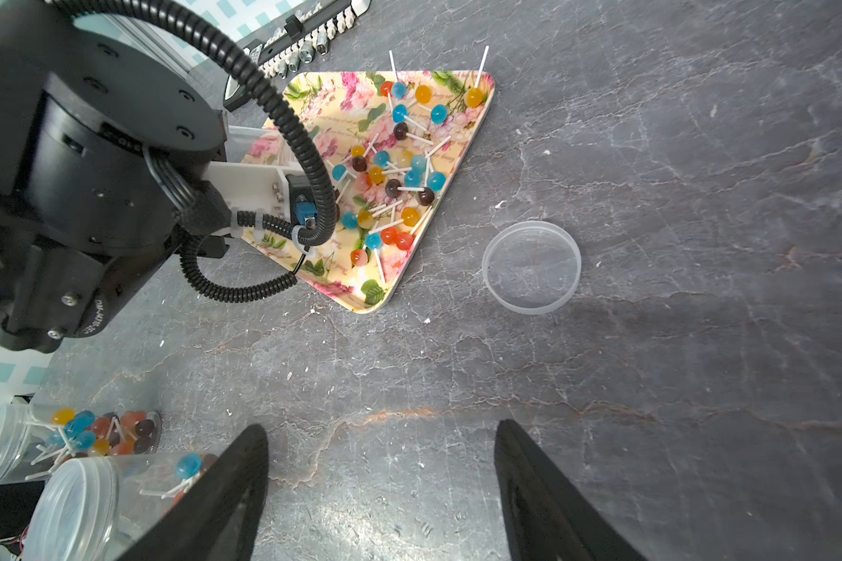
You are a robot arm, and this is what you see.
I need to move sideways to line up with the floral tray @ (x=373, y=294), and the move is five millimetres left.
